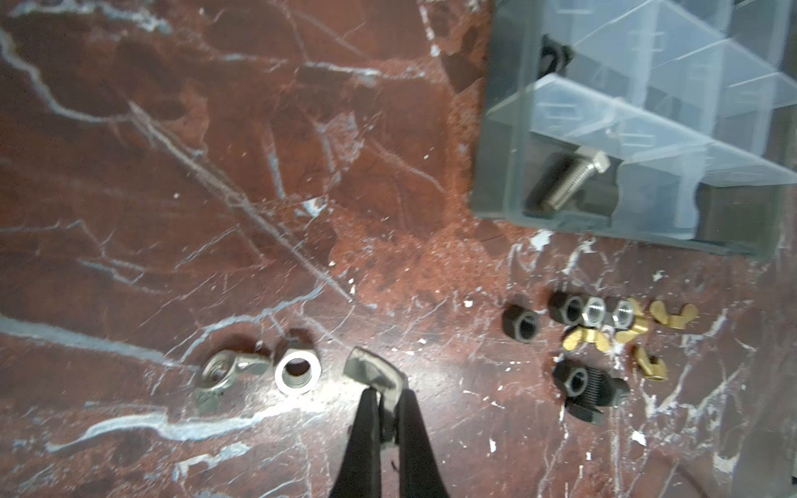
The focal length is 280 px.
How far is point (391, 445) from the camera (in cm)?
8.2
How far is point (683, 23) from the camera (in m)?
0.174
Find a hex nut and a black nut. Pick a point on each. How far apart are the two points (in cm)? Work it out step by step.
Hex nut: pixel (565, 305), depth ~ 21.8 cm
Black nut: pixel (521, 329), depth ~ 21.5 cm
Difference in the image plane ~ 4.0 cm
Depth difference = 21.8 - 21.5 = 0.3 cm
Distance = sqrt(difference in the image plane**2 + depth difference**2) = sqrt(4.0**2 + 0.3**2) = 4.0 cm
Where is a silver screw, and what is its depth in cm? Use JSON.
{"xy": [590, 163], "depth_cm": 20.2}
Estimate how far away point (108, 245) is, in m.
0.132
